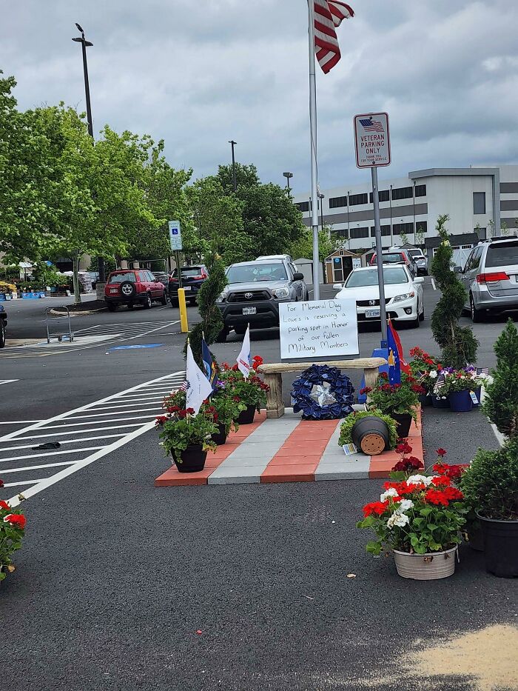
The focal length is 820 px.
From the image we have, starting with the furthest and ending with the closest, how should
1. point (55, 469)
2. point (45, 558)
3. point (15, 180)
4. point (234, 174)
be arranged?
point (234, 174), point (15, 180), point (55, 469), point (45, 558)

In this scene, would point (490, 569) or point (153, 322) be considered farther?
point (153, 322)

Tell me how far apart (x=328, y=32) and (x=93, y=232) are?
25792mm

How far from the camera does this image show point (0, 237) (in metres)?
25.4

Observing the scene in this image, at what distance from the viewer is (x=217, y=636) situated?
13.4 feet

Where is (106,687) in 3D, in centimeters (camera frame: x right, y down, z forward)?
(-68, 153, 365)

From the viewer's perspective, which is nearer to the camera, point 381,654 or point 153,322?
point 381,654

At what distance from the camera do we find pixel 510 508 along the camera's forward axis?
4.61 m

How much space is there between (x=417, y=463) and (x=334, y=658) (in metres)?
1.69

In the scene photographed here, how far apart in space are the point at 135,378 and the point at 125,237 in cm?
2807

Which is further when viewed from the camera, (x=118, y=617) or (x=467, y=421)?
(x=467, y=421)

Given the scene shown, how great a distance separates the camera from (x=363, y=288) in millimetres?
20719

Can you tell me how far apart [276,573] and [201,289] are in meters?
5.38

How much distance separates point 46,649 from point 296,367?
244 inches

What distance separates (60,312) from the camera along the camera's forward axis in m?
39.6

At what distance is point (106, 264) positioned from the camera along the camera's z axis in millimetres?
76188

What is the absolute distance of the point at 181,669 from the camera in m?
3.77

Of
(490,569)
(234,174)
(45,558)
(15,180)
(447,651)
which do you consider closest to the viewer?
(447,651)

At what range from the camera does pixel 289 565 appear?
5.04 metres

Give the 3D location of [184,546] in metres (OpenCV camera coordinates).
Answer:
(-0.51, 1.36, 5.55)

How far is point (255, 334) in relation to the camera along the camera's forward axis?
21.8 meters

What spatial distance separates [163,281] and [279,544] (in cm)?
4478

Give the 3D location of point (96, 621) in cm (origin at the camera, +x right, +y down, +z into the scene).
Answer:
(-87, 148, 438)
